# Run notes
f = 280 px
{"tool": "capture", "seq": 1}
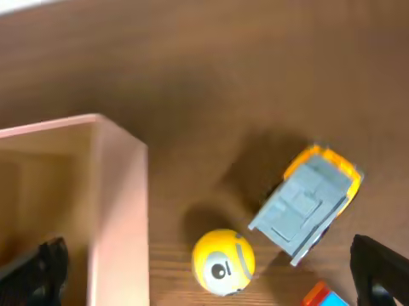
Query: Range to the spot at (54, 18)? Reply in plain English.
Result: It's roughly 43.8 cm from the lens.
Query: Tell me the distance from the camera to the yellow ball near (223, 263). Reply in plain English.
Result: Maybe 23.0 cm.
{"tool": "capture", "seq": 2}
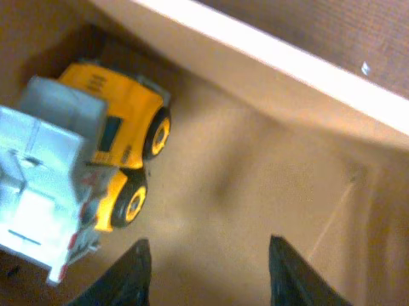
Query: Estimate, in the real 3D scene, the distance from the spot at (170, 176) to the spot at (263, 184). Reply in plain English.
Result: Close to 6.1 cm.
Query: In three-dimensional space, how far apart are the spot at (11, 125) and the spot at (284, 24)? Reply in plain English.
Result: Best guess: 16.3 cm.
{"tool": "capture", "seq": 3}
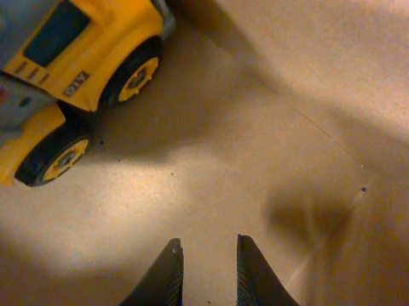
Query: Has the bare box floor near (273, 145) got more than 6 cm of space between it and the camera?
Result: Yes.
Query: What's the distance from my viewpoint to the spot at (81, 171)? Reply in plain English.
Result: About 13.4 cm from the camera.
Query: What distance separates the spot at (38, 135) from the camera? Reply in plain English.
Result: Roughly 9.4 cm.
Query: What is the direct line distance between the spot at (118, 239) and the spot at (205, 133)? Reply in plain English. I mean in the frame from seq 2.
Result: I'd say 9.4 cm.
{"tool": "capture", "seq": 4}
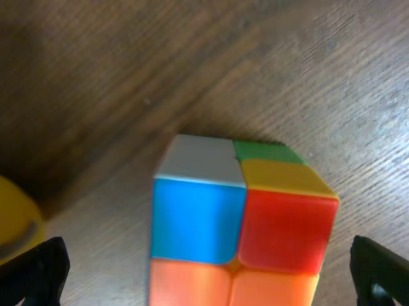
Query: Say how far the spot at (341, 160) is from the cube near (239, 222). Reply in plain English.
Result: roughly 7.0 cm
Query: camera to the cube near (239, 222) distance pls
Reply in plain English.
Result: Somewhere near 7.5 cm.
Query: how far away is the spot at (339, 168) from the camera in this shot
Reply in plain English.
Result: That's 12.3 cm.
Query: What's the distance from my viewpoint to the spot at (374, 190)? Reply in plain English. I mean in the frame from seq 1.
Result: Looks like 27.1 cm.
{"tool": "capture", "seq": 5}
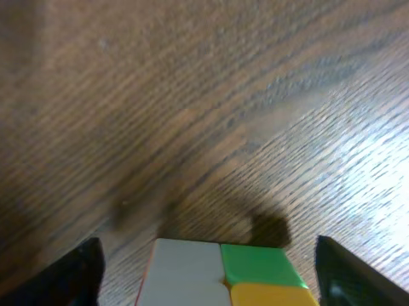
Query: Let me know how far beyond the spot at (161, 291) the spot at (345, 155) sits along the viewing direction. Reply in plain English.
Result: Approximately 3.0 cm.
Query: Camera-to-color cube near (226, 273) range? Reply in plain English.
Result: 8.6 cm, roughly.
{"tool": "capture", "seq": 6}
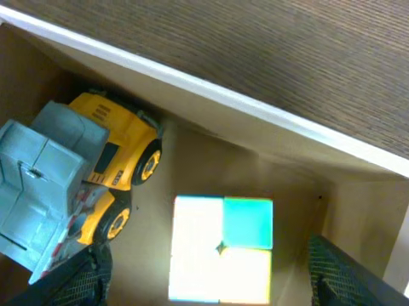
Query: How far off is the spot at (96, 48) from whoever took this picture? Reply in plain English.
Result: It's roughly 10.5 cm from the lens.
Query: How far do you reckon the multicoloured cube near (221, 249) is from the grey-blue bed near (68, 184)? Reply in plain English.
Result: That's roughly 7.9 cm.
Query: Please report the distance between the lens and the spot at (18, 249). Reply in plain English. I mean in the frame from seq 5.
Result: It's 10.7 cm away.
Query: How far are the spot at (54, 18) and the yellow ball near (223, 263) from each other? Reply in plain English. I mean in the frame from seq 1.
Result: 45.3 cm
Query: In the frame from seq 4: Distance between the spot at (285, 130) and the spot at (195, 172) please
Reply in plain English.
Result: They're about 5.8 cm apart.
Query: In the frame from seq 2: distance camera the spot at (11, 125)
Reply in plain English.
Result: Depth: 10.3 cm.
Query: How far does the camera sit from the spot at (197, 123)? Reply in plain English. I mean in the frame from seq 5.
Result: 10.2 cm.
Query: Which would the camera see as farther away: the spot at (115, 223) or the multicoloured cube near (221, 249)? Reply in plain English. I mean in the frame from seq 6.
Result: The spot at (115, 223) is further away.
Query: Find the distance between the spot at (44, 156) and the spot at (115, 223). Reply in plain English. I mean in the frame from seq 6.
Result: The distance is about 6.8 cm.
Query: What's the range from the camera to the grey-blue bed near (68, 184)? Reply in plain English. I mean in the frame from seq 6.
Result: Roughly 12.2 cm.
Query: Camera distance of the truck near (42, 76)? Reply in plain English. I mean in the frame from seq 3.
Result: Somewhere near 7.2 cm.
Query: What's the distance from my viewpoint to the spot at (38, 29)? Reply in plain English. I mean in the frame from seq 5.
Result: Around 9.6 cm.
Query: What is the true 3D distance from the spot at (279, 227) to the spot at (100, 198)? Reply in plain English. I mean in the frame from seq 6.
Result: Estimated: 11.8 cm.
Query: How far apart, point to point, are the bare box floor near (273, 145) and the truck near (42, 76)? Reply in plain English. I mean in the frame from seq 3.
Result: roughly 10.5 cm
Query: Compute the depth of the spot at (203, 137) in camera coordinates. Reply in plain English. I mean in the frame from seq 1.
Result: Roughly 32.6 cm from the viewpoint.
